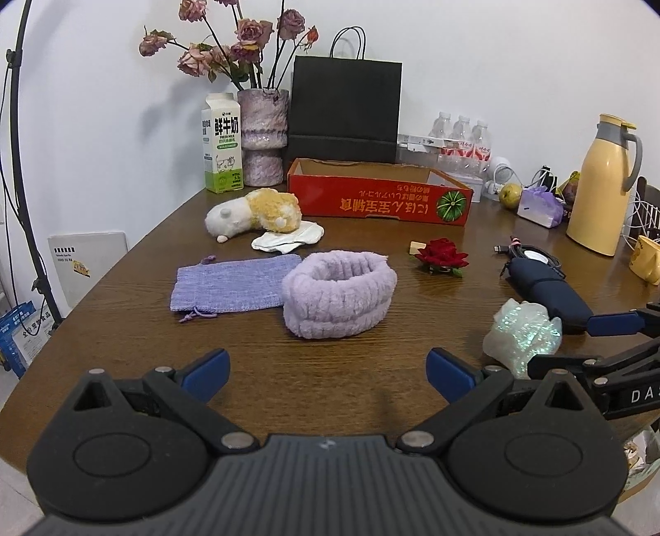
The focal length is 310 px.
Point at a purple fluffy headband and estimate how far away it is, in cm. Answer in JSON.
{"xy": [335, 295], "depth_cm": 21.3}
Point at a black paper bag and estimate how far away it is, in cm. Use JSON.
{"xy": [345, 103], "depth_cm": 62.6}
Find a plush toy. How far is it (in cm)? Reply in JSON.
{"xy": [267, 209], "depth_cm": 39.5}
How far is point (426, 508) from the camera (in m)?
0.039
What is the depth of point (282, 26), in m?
0.472
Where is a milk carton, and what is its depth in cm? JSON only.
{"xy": [221, 120], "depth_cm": 58.0}
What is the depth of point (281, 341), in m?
0.239
